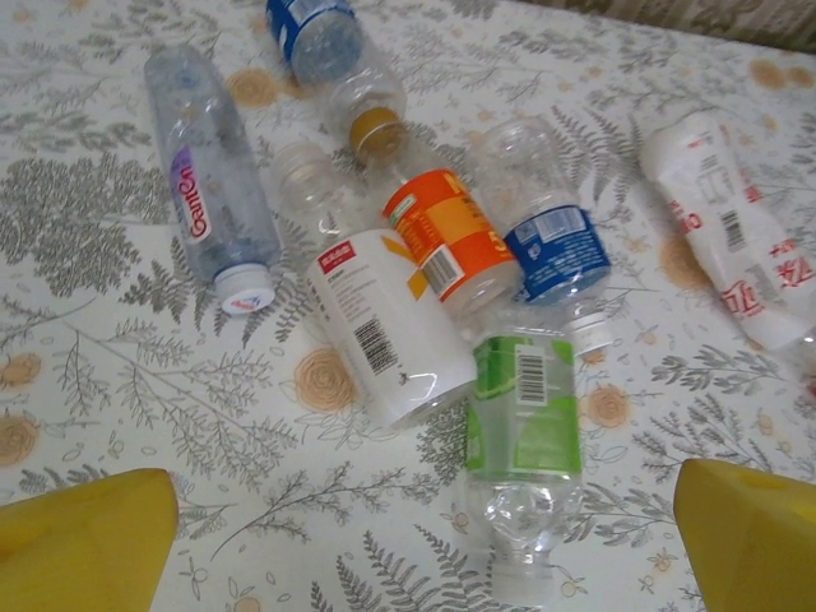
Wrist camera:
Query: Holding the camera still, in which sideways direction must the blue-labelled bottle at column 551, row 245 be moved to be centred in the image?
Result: Left
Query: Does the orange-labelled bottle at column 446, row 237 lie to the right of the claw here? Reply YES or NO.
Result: YES
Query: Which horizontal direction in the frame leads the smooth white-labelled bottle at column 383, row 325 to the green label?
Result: Right
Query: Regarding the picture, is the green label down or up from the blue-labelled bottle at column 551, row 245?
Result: Down
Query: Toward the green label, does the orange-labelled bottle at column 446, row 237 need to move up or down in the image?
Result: Down
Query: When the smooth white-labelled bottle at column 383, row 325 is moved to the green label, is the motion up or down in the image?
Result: Down
